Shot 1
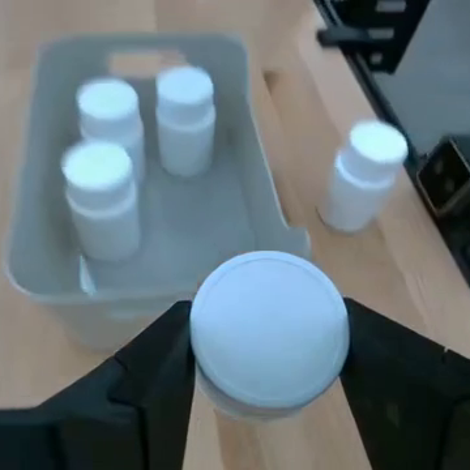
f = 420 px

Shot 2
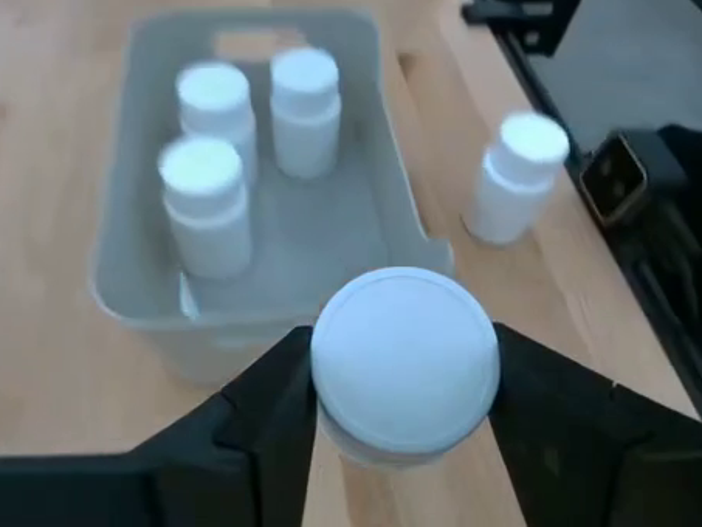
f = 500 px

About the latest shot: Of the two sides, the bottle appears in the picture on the right.
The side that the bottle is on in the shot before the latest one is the right.
